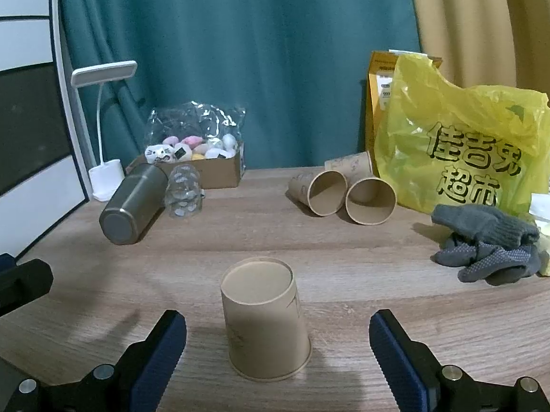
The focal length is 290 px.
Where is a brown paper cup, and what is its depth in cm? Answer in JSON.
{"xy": [270, 344], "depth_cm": 19.7}
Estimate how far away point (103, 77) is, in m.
0.470
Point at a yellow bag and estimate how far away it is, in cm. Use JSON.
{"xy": [446, 145], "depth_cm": 39.0}
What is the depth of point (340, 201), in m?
0.454
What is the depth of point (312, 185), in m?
0.453
